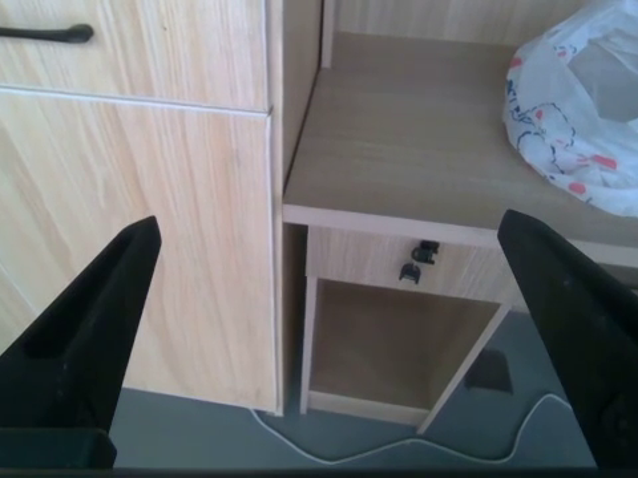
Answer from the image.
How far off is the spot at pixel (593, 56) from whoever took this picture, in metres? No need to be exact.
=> The camera is 0.65 metres from the spot at pixel (593, 56).
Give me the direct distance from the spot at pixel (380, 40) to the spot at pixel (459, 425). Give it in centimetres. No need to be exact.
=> My estimate is 84 centimetres.
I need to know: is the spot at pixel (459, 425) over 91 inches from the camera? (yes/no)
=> No.
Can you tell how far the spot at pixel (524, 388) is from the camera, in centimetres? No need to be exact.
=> Its depth is about 108 centimetres.
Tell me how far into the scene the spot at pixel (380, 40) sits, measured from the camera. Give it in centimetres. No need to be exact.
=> The spot at pixel (380, 40) sits about 74 centimetres away.
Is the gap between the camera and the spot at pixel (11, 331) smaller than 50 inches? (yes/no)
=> Yes.
